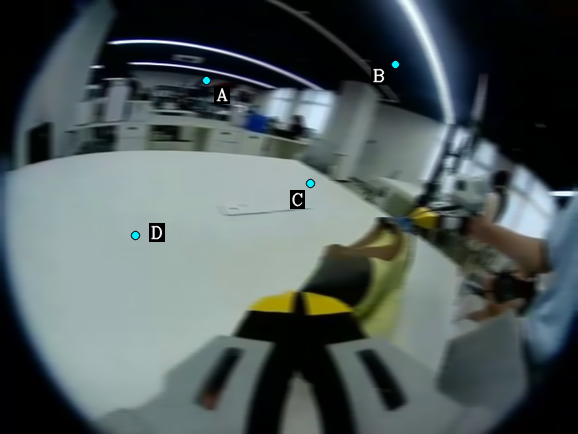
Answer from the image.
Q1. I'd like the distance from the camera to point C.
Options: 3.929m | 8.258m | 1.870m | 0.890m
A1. 0.890m

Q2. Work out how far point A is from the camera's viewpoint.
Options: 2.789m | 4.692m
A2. 4.692m

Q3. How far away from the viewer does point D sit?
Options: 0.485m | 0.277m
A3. 0.277m

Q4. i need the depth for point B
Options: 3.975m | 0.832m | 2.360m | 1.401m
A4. 2.360m

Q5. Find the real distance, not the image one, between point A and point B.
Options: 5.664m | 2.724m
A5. 5.664m

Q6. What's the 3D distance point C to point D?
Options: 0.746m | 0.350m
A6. 0.746m

